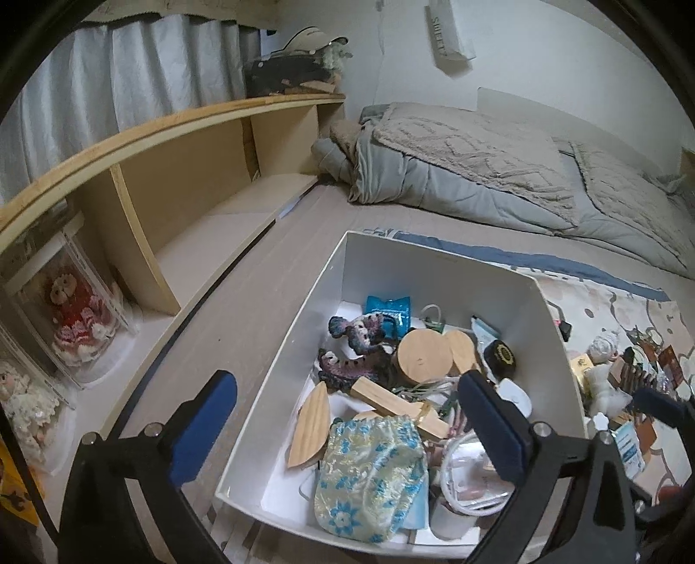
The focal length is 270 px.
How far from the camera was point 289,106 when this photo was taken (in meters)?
0.540

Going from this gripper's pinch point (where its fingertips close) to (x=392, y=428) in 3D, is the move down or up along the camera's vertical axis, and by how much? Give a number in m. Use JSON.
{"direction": "down", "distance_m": 0.067}

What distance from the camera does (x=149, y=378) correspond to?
0.990 feet

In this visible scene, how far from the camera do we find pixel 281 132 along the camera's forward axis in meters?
0.751

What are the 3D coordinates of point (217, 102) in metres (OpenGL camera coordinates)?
(-0.420, 0.645, -0.631)

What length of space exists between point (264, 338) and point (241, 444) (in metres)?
0.234

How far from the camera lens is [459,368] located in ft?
0.941

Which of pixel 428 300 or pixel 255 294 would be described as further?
pixel 255 294

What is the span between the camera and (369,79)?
818mm

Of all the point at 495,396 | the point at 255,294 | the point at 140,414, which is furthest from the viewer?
the point at 255,294

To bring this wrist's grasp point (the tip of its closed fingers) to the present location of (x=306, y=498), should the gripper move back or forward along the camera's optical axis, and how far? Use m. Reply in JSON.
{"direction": "forward", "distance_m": 0.056}

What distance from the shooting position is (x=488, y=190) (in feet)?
2.046

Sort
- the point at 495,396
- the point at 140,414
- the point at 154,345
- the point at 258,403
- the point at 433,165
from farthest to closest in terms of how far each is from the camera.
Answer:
the point at 433,165
the point at 154,345
the point at 140,414
the point at 258,403
the point at 495,396

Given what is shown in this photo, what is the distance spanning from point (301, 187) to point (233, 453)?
741mm

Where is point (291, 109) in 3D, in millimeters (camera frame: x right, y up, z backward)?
(-173, 606, -689)

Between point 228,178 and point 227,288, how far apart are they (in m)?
0.489

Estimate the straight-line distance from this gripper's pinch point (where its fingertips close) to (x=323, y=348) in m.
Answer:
0.177

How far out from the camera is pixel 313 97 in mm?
639

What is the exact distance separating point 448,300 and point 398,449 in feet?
0.744

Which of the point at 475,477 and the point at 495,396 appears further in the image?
the point at 475,477

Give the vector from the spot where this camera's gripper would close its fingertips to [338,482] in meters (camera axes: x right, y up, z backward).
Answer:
(-0.005, -0.102, -0.034)

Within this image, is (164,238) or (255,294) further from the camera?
(164,238)

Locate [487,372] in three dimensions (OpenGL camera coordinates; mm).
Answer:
(168, -89, -275)

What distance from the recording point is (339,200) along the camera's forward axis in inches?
28.30

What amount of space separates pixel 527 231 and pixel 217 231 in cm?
82.2

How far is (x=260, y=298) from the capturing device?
41.9 centimetres

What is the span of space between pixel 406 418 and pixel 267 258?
404 millimetres
